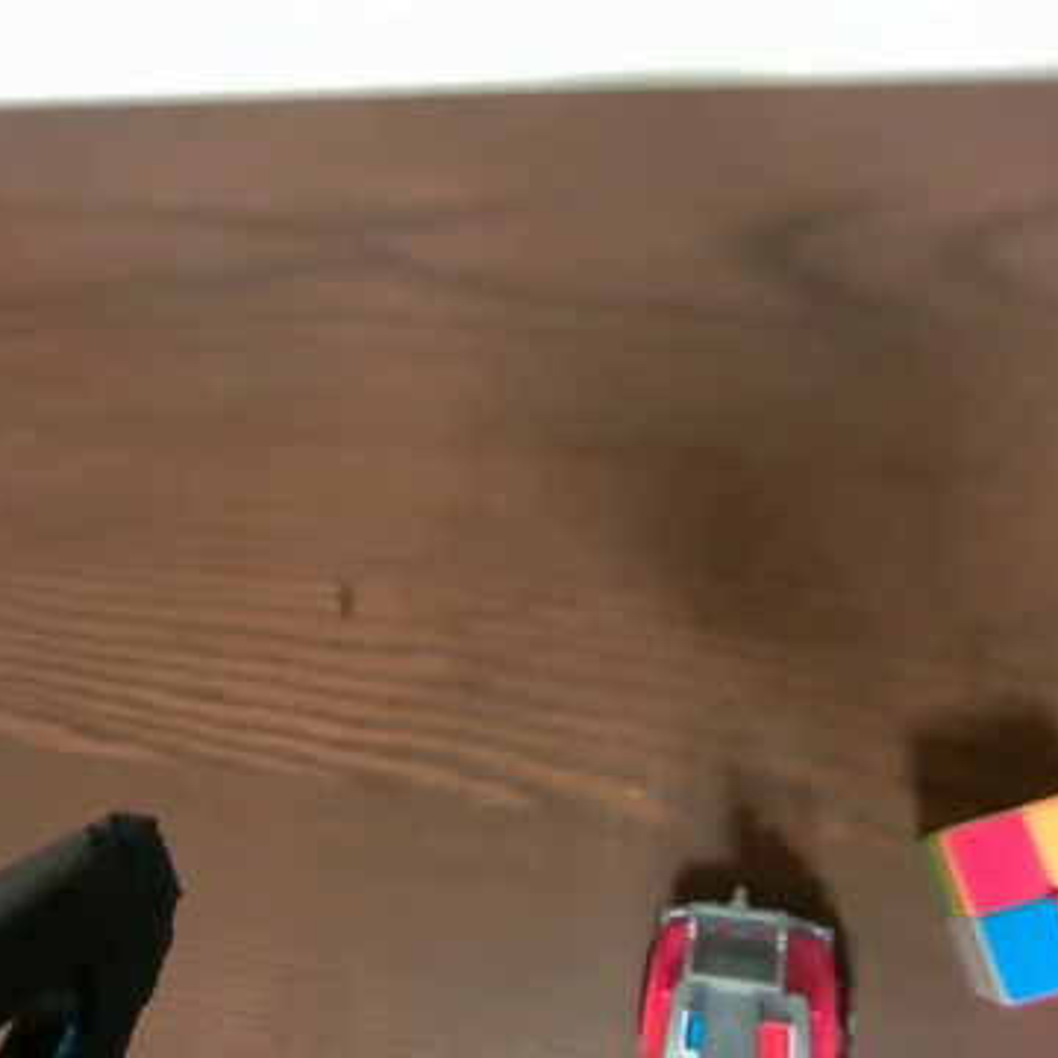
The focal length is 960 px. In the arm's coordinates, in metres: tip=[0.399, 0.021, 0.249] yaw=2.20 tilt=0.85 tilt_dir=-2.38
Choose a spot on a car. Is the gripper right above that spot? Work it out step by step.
Car: pixel (739, 1000)
Going straight down, the gripper lands at: (707, 904)
Gap right in the image ≈ 0.010 m
Gap up in the image ≈ -0.024 m
Image right, in the arm's axes = (cos(yaw), sin(yaw)) = (cos(2.20), sin(2.20)) = (-0.589, 0.808)
Image up, in the arm's axes = (-sin(yaw), cos(yaw)) = (-0.808, -0.589)
Move = gap right · image right + gap up · image up = 0.010 · (-0.589, 0.808) + (-0.024) · (-0.808, -0.589) = (0.014, 0.022) m
New position = tip + move = (0.399, 0.021) + (0.014, 0.022) = (0.413, 0.043) m
Distance to move = √(0.014² + 0.022²) = 0.026 m
Lined up (within 0.02 m)? 0.026 ≥ 0.02, so no
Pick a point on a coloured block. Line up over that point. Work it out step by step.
Coloured block: pixel (988, 850)
Going straight down, the gripper lands at: (707, 904)
Gap right in the image ≈ 0.084 m
Gap up in the image ≈ 0.015 m
Image right, in the arm's axes = (cos(yaw), sin(yaw)) = (cos(2.20), sin(2.20)) = (-0.589, 0.808)
Image up, in the arm's axes = (-sin(yaw), cos(yaw)) = (-0.808, -0.589)
Move = gap right · image right + gap up · image up = 0.084 · (-0.589, 0.808) + 0.015 · (-0.808, -0.589) = (-0.062, 0.059) m
New position = tip + move = (0.399, 0.021) + (-0.062, 0.059) = (0.337, 0.080) m
Distance to move = √((-0.062)² + 0.059²) = 0.086 m
Lined up to begin with (within 0.02 m)? 0.086 ≥ 0.02, so no
